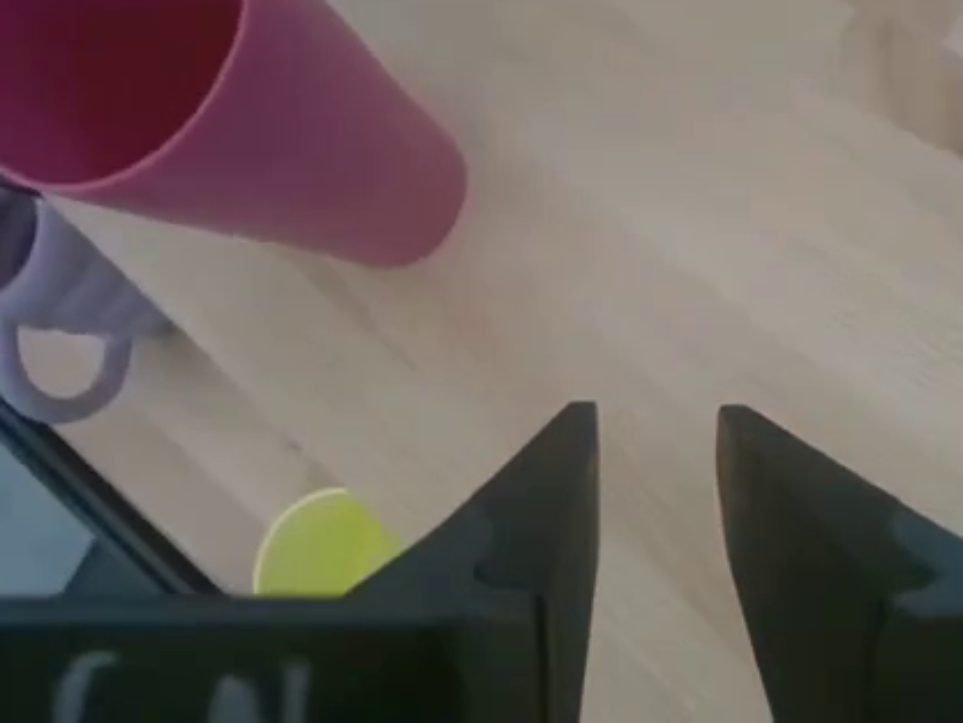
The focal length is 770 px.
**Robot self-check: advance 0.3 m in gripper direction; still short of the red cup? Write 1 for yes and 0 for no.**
0

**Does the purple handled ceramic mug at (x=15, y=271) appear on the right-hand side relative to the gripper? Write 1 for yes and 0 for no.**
0

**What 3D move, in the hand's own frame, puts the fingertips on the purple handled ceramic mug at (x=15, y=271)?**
left by 0.314 m / down by 0.065 m / forward by 0.280 m

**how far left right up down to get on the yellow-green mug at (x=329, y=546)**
left by 0.135 m / down by 0.173 m

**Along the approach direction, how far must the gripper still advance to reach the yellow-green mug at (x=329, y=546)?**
0.198 m

